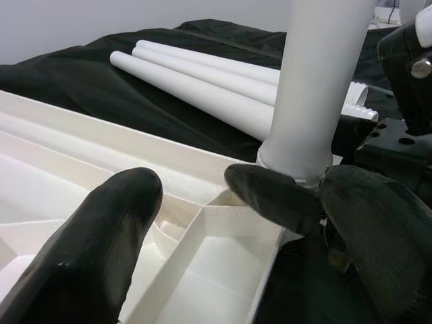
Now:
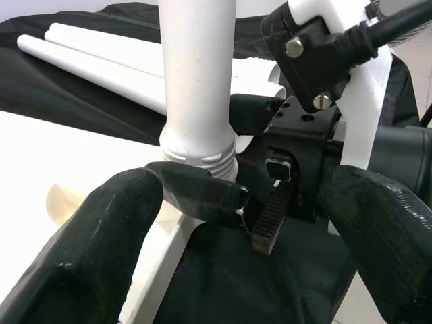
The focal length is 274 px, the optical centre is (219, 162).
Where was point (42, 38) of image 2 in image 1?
[131, 54]
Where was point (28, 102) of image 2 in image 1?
[123, 114]
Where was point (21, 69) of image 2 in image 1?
[114, 83]
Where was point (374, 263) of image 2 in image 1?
on the gripper
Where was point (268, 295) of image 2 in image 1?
out of view
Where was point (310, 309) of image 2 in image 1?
out of view
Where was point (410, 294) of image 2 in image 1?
on the gripper
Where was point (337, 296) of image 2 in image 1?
out of view
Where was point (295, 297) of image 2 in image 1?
out of view
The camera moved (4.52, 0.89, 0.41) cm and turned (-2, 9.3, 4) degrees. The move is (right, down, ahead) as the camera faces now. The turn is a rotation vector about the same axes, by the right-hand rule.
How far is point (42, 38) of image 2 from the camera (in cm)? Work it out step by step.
In image 1: (131, 54)
Lens distortion: small
Corrected for the turn = (131, 54) rotated by (2, -9.3, -4) degrees = (68, 43)
Disparity in x = 68 - 42 = 26 px
Pixels from centre = 68 - 219 = -151 px
Depth = (focal length · move right - pixels from centre · move ahead) / disparity = (274 · 4.52 - (-151) · 0.41) / 26 = (1238.48 - (-61.91)) / 26 = 1300.39 / 26 = 50.0 cm
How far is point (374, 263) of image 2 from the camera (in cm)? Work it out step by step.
In image 1: it moves with the camera, so can't triangulate
Depth ≈ 7.0 cm
